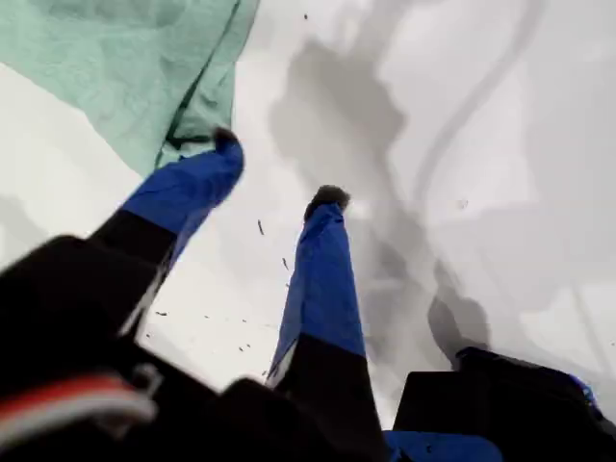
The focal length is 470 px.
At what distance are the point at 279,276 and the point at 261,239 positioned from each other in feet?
0.096

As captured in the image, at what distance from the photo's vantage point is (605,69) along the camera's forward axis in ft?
0.676

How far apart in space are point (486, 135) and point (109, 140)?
251 millimetres

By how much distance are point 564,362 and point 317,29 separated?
22.1cm

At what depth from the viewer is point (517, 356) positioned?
26.0 cm

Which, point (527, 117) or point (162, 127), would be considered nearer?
point (527, 117)

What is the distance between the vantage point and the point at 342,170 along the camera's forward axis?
0.283 m

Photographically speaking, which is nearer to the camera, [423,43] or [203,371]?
[423,43]

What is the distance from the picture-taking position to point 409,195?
26.9 centimetres

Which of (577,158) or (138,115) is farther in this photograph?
(138,115)

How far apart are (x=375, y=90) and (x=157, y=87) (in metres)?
0.139

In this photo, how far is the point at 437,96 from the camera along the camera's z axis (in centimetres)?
24.3

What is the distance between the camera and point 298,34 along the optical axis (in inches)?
10.44

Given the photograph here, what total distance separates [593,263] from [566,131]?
0.066m

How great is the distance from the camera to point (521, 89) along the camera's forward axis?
22.4 centimetres

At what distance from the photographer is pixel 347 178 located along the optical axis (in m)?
0.284

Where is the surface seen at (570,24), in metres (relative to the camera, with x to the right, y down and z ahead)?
(0.115, -0.090, 0.207)

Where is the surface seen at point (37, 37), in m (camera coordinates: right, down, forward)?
(-0.178, -0.129, 0.316)

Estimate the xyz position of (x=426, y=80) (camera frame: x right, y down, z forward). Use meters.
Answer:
(0.062, -0.078, 0.243)

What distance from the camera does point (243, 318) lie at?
13.76 inches

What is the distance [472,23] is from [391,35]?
0.039m
